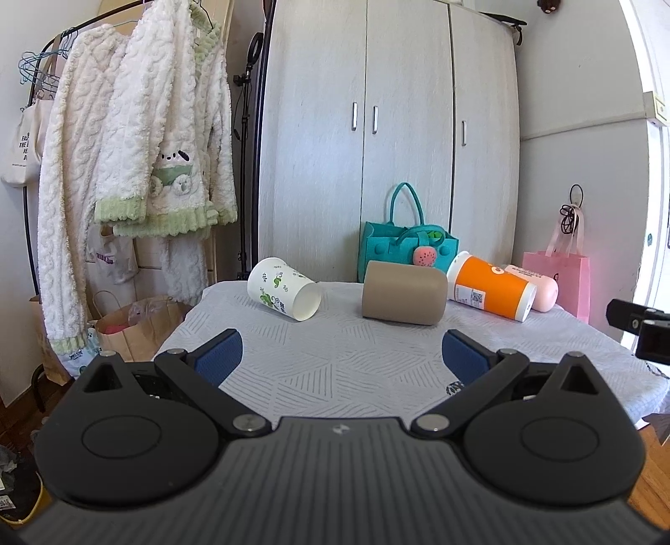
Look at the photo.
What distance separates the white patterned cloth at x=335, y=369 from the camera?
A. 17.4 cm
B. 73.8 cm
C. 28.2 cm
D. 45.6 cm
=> C
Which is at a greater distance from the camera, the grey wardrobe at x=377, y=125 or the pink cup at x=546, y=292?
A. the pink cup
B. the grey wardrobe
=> B
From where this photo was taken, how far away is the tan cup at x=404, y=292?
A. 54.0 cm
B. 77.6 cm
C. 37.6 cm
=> C
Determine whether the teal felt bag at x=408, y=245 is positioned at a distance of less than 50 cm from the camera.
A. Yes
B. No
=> B
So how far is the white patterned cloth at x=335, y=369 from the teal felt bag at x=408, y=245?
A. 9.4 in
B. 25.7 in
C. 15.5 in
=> B
